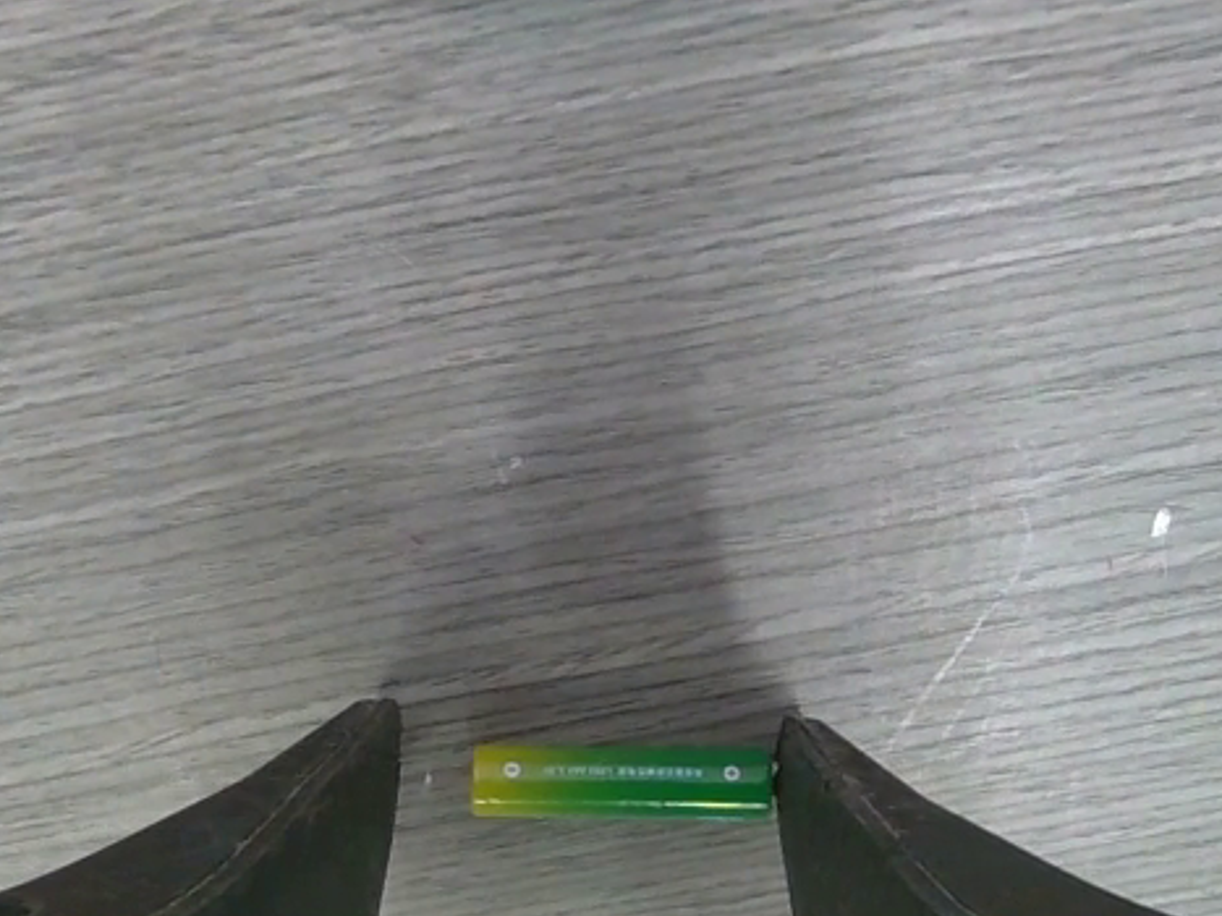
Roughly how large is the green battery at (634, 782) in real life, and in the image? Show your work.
Actual size ≈ 4.2 cm
Edge pixels: (472, 782), (770, 782)
Size in pixels = 770 − 472 = 298 px
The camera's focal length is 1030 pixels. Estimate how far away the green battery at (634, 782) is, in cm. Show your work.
Depth = focal length × actual size ÷ size in pixels = 1030 × 4.2 ÷ 298 = 14.5 cm
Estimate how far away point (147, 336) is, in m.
0.141
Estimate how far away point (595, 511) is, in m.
0.146
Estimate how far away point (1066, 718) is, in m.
0.151
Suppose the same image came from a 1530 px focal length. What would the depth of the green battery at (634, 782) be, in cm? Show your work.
Depth = focal length × actual size ÷ size in pixels = 1530 × 4.2 ÷ 298 = 21.6 cm
